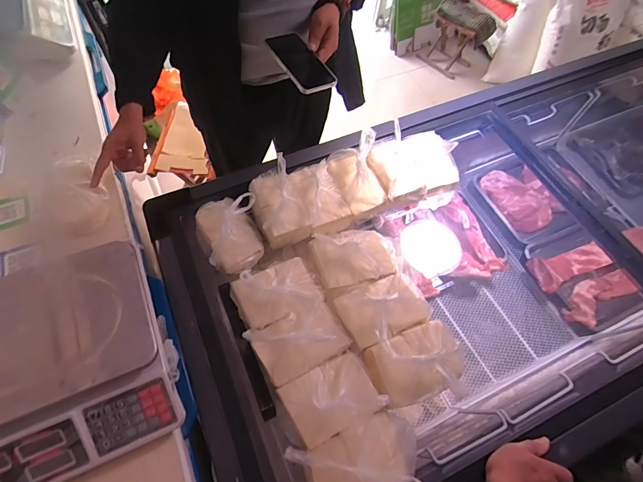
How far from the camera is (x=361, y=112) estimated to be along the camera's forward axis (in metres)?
2.26

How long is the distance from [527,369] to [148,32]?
4.379ft

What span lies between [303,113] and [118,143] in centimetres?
55.4

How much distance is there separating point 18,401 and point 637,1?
2.76 metres

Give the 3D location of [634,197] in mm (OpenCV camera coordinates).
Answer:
(1190, -171, 1486)

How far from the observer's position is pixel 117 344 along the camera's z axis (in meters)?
0.56

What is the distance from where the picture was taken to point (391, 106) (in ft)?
8.39

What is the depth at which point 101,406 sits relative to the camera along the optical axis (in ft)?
1.76

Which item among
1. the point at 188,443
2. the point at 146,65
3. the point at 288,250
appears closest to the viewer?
the point at 188,443

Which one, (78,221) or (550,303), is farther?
(550,303)

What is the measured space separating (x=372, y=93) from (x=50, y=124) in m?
2.11

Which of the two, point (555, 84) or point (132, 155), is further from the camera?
point (555, 84)

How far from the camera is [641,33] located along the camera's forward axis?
1998mm

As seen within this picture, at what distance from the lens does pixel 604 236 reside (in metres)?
0.94

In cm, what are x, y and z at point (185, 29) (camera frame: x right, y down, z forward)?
(-29.2, -45.2, 73.8)

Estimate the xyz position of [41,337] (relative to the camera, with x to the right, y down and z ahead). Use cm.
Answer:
(-43.5, 14.9, 54.8)

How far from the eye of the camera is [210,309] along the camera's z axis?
0.78 metres

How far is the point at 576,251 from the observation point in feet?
4.49

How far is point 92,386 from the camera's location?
53.2 cm

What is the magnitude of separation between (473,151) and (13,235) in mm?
1358

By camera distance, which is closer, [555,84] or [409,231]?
[555,84]

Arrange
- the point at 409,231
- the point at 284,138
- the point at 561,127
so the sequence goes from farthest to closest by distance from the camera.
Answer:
the point at 409,231
the point at 561,127
the point at 284,138

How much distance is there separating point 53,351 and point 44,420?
0.10m
